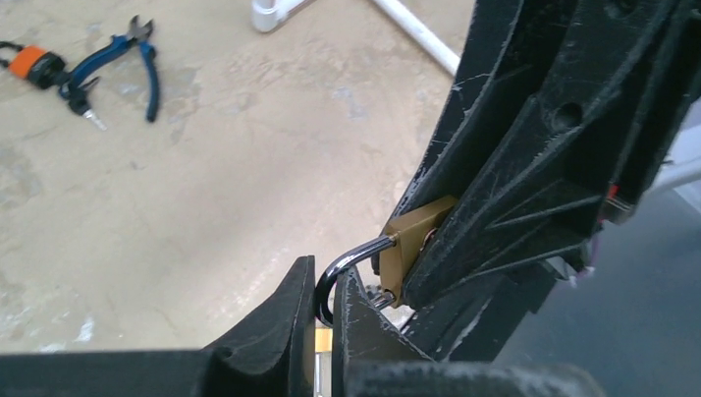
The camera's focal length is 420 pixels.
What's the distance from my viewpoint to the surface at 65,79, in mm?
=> It's roughly 503 mm from the lens.
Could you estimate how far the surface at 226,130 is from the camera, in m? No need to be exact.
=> 0.55 m, roughly.
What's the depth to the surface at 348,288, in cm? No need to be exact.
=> Approximately 11 cm.
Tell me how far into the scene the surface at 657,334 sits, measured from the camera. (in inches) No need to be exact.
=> The camera is 24 in from the surface at 657,334.
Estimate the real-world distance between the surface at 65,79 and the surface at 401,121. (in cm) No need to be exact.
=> Roughly 44 cm.
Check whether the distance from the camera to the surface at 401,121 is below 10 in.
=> nope
